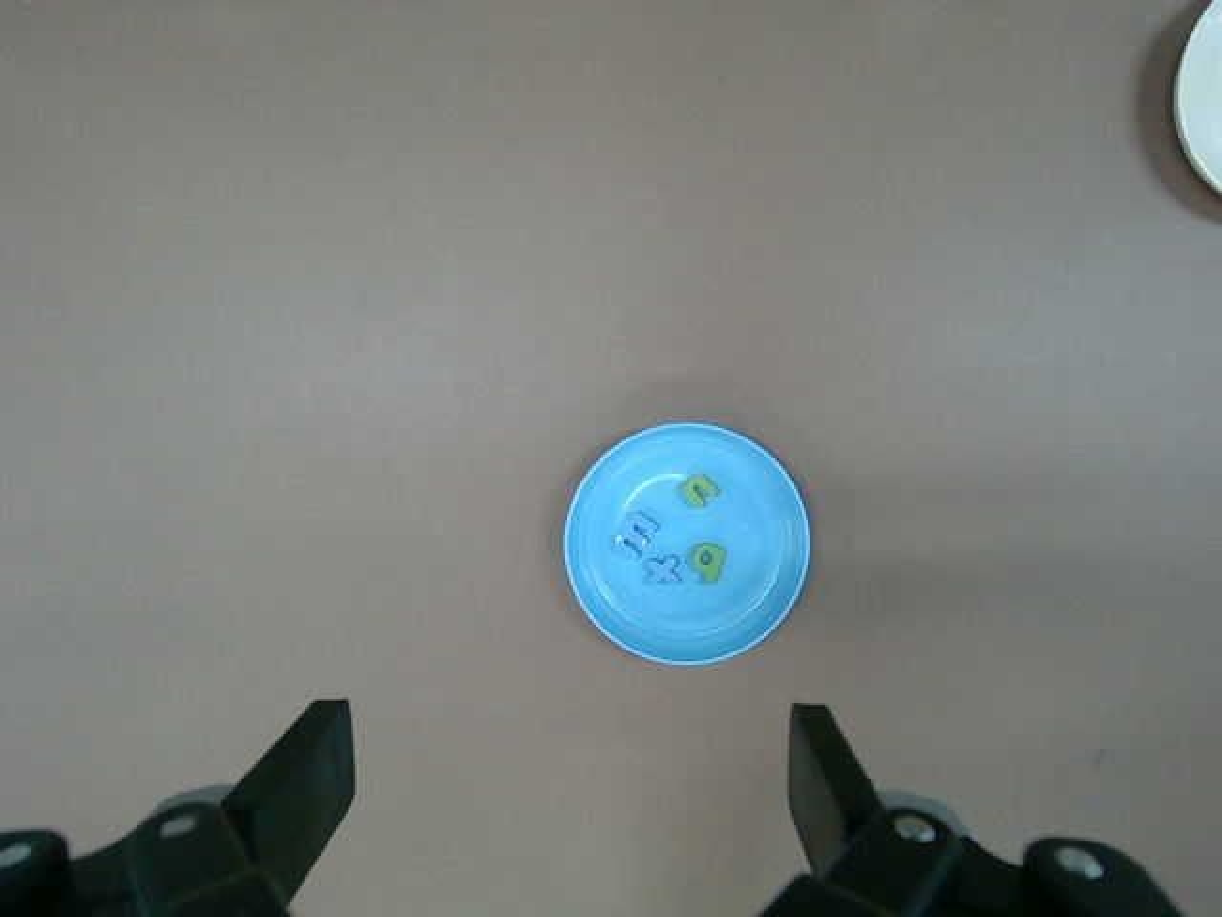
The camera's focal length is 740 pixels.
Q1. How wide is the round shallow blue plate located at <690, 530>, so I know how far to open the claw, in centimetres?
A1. approximately 20 cm

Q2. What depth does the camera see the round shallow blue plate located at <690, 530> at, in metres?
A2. approximately 0.62 m

